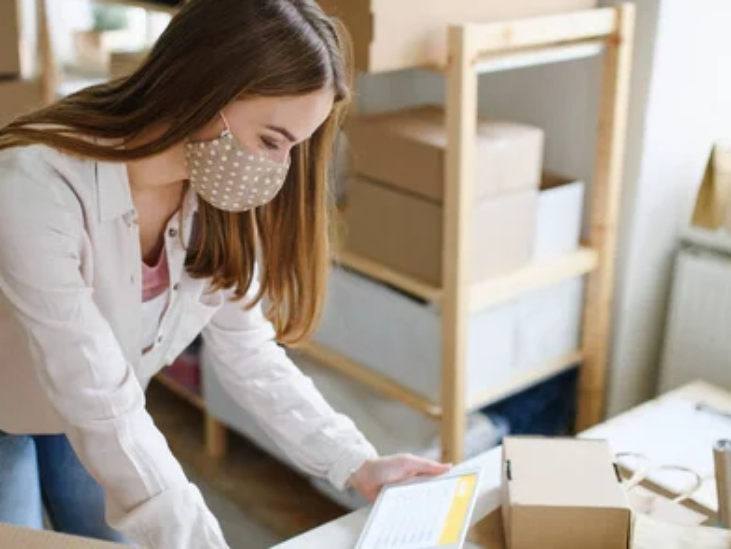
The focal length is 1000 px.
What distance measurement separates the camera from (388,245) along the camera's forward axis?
1973mm

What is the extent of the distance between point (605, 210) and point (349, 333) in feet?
1.95

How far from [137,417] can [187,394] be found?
1.69m

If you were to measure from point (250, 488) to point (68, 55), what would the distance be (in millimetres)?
2551

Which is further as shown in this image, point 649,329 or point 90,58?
point 90,58

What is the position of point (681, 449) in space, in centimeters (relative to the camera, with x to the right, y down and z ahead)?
(52, 28, 166)

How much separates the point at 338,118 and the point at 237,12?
26 cm

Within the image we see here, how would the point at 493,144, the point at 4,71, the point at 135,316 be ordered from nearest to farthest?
the point at 135,316 < the point at 493,144 < the point at 4,71

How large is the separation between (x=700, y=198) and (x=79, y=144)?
1420 mm

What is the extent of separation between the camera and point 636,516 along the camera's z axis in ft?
4.24

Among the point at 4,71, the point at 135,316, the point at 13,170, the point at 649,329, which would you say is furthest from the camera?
the point at 4,71

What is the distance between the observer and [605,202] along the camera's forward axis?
206cm

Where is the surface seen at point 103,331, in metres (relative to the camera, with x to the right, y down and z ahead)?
(-0.29, 0.06, 1.07)

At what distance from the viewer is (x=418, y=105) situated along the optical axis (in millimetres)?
2271

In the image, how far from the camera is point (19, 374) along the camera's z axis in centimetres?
127

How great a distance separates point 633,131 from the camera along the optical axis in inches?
80.8

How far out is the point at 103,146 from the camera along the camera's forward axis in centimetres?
109

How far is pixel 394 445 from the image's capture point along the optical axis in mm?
2158

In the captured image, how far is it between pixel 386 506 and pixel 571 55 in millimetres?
1013

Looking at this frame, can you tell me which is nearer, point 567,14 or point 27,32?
point 567,14

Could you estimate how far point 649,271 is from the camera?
2.17 m

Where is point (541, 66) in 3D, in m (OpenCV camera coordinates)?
(0.38, -0.45, 2.19)
